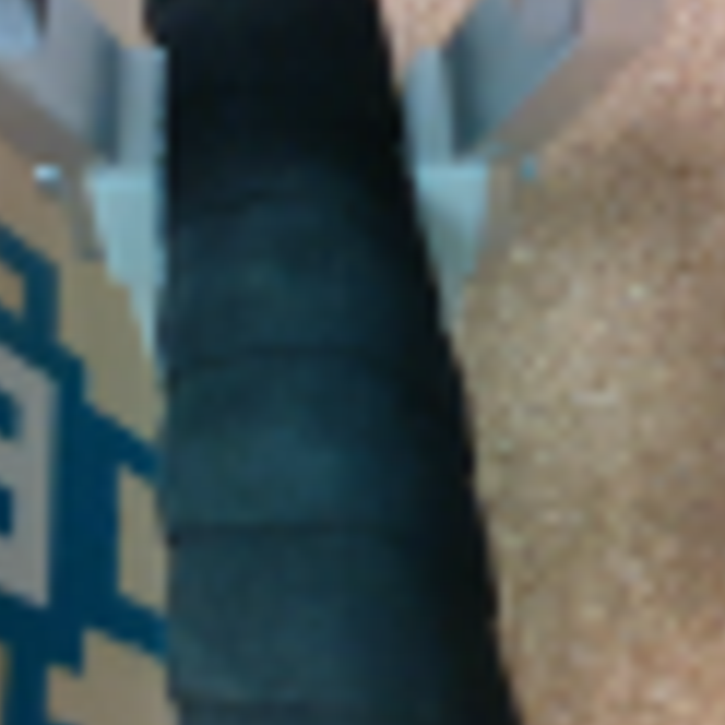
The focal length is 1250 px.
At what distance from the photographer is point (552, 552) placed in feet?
0.91

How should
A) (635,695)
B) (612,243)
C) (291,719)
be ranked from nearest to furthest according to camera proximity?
(291,719) → (635,695) → (612,243)

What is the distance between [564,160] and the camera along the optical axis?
324mm

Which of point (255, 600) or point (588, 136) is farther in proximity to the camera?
point (588, 136)

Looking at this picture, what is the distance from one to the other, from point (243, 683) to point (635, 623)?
0.16m

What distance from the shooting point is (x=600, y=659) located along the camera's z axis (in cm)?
26.1

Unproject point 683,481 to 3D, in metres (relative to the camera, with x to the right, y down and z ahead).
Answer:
(0.069, 0.026, 0.271)

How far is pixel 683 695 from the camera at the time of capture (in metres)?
0.25

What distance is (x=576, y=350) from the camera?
0.30m

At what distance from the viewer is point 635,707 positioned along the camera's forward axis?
9.98 inches

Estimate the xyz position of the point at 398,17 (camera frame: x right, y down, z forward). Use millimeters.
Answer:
(10, -96, 350)

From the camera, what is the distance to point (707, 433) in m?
0.27

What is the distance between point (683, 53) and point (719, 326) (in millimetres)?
82

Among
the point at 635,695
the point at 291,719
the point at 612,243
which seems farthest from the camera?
the point at 612,243

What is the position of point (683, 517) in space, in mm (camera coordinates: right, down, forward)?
(68, 33, 267)

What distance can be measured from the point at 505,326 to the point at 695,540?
0.242 ft

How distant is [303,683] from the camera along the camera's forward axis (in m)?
0.12

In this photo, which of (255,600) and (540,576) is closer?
(255,600)

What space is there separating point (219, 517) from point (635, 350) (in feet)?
0.61

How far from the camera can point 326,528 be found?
0.12m

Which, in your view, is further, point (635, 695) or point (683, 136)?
point (683, 136)

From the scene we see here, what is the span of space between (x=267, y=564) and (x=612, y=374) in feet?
0.60

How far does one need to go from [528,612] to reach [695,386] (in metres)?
0.06
